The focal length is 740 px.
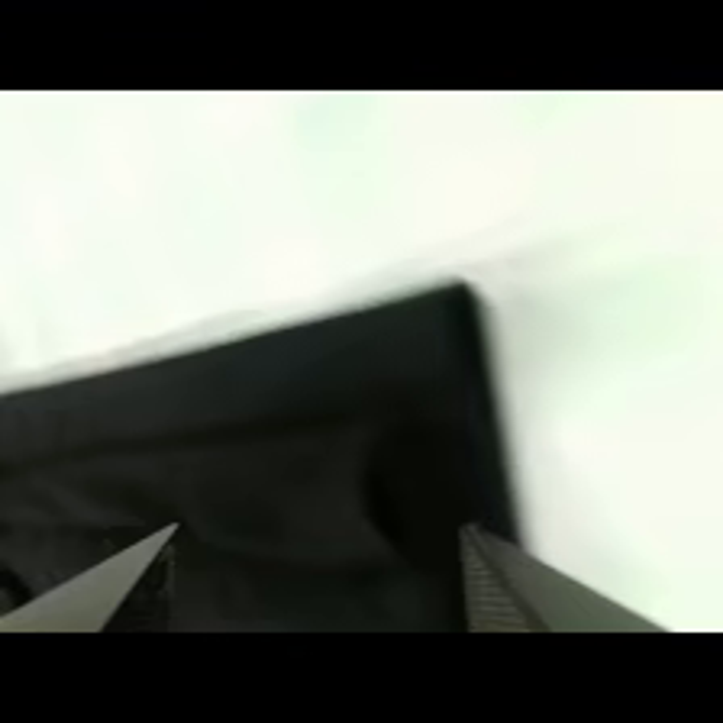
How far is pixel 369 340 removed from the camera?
24.0cm

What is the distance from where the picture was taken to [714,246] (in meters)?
0.169

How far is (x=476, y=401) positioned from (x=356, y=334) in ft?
0.152

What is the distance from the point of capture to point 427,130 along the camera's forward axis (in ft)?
0.682

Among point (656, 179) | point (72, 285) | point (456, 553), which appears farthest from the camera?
point (72, 285)

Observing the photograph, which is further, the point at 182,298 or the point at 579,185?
the point at 182,298

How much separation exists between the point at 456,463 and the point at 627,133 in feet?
0.346

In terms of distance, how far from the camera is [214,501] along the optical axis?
1.073 feet

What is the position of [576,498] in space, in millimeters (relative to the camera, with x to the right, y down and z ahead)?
(77, 29, 217)

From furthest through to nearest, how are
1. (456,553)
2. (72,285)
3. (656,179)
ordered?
(72,285), (456,553), (656,179)

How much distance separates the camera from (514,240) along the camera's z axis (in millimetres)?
202

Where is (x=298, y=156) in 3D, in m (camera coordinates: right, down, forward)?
(-0.005, -0.081, 0.244)

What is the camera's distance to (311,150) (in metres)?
0.239

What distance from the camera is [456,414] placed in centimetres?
22.7

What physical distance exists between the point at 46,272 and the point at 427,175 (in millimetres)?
247

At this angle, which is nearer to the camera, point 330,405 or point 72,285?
point 330,405

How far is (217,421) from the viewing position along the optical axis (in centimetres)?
30.7

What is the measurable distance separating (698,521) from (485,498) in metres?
0.060

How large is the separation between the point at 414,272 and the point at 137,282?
0.154 m

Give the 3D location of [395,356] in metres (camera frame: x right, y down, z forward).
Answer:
(0.026, -0.014, 0.235)

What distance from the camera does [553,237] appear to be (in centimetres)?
19.4

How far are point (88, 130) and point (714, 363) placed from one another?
0.263 meters

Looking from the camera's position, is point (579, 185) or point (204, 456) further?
point (204, 456)
